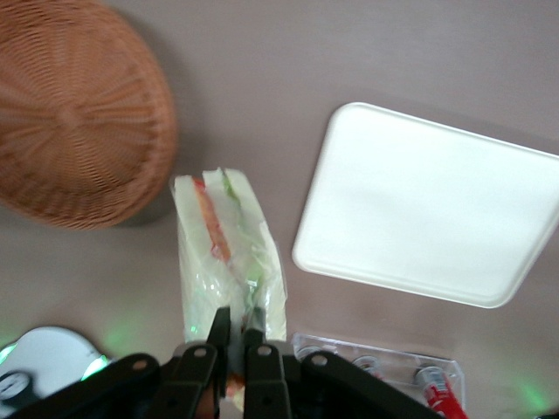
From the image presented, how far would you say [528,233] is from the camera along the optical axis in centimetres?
53.2

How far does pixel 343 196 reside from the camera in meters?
0.505

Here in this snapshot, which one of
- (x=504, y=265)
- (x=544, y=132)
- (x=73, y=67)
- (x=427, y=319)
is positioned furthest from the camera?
(x=427, y=319)

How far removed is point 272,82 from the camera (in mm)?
447

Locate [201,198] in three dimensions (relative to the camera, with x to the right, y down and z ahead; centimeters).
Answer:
(-5.1, -1.0, 21.4)

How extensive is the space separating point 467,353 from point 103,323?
0.664 m

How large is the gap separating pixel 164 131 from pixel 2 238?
1.138 ft

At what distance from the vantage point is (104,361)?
614mm

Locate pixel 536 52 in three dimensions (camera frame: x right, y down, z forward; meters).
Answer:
(0.328, -0.208, 0.435)

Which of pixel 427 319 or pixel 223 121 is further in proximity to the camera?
pixel 427 319

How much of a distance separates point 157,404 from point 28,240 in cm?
58.0

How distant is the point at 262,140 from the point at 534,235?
453mm

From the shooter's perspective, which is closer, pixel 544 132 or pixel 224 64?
pixel 224 64

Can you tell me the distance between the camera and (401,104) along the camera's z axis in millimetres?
459

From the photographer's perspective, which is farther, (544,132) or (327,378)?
(544,132)

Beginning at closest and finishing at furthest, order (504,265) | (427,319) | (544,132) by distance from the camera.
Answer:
(544,132) → (504,265) → (427,319)

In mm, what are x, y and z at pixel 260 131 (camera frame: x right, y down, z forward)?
(-29, -115, 471)

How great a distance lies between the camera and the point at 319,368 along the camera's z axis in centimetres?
10.7

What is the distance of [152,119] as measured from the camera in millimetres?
444

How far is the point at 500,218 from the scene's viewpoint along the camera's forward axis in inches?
20.52

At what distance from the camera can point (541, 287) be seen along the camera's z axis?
57.1cm

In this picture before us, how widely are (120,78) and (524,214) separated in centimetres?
61.1

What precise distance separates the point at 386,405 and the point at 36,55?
0.532 m
